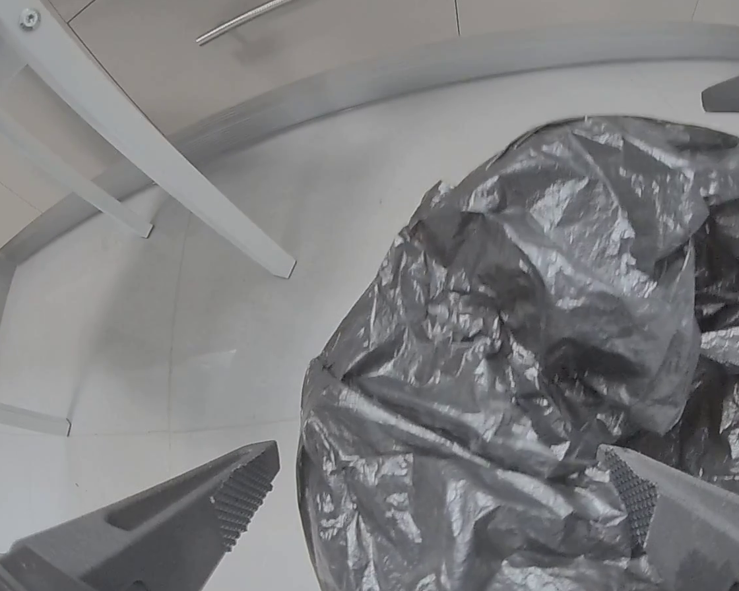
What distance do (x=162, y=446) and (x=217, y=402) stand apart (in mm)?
111

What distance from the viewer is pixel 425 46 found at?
15.12 inches

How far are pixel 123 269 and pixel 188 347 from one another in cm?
25.9

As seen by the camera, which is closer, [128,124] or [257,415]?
[128,124]

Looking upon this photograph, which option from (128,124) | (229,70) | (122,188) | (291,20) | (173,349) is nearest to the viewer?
(128,124)

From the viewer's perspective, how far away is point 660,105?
364mm

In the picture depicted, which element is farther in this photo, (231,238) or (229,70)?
(229,70)

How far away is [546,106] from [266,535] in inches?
26.20

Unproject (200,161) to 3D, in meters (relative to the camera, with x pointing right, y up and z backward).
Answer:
(-0.330, 0.249, -0.604)

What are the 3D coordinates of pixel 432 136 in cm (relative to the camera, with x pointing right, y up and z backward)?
(8.6, 23.0, -45.6)

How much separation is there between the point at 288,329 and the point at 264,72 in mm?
337

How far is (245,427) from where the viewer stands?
37.8cm

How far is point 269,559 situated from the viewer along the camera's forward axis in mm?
312

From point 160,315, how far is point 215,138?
31.5 centimetres

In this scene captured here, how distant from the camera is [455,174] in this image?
16.70 inches

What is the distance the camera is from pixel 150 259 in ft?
1.783

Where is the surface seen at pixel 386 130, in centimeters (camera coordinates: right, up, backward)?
(2.0, 25.1, -48.7)

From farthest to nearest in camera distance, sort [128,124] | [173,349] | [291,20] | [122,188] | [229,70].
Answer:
[122,188]
[173,349]
[229,70]
[291,20]
[128,124]

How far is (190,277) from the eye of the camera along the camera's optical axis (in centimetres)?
49.4

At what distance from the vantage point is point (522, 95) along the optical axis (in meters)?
0.441

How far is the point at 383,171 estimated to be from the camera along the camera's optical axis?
0.456 m

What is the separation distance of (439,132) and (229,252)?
0.349 meters
